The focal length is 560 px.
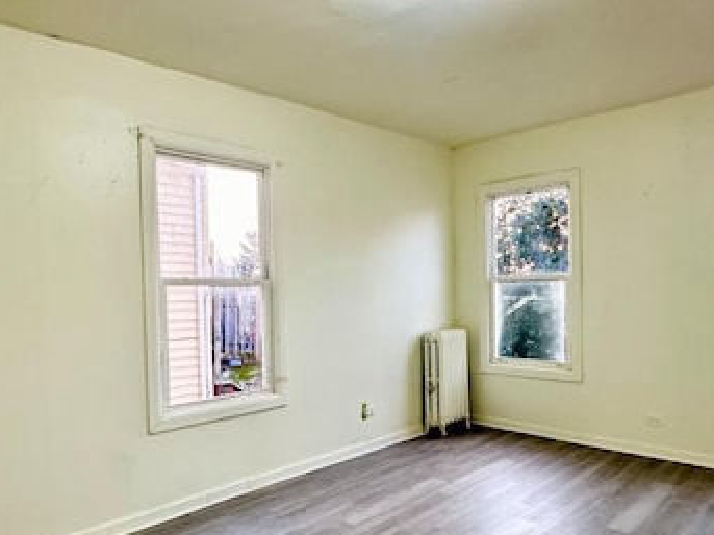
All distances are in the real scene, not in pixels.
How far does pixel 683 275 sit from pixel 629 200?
675 millimetres

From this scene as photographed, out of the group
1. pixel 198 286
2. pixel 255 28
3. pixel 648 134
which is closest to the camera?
pixel 255 28

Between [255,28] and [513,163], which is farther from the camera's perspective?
[513,163]

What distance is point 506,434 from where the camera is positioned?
4.70 meters

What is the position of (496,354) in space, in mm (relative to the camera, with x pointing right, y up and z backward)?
(1268, -803, -4994)

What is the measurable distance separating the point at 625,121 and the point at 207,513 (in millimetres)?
3927

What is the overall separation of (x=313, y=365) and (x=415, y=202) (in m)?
1.75

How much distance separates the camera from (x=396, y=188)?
4.73m

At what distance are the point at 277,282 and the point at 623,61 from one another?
249 cm

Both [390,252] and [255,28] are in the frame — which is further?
[390,252]

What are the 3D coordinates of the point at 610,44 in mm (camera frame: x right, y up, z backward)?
(1369, 1187, -3067)

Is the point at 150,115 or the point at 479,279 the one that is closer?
the point at 150,115

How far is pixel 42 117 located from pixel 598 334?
154 inches

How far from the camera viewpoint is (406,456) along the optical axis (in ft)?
13.6

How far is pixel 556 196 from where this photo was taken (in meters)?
4.65

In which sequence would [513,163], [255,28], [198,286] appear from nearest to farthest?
[255,28]
[198,286]
[513,163]

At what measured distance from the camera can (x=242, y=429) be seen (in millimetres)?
3532

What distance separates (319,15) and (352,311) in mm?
2167

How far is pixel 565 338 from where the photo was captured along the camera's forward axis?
4.51m

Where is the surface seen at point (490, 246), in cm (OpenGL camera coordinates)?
(120, 17, -502)

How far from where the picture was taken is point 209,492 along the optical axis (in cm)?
332

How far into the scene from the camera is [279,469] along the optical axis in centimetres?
371

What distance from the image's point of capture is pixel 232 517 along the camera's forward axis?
3.10m
